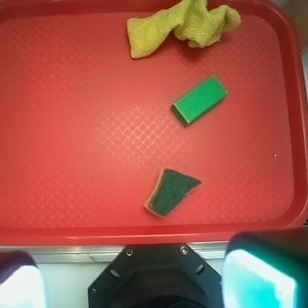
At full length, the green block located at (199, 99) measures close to 6.5 centimetres.
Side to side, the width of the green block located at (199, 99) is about 3.0 centimetres.
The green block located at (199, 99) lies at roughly 28.4 centimetres from the camera.
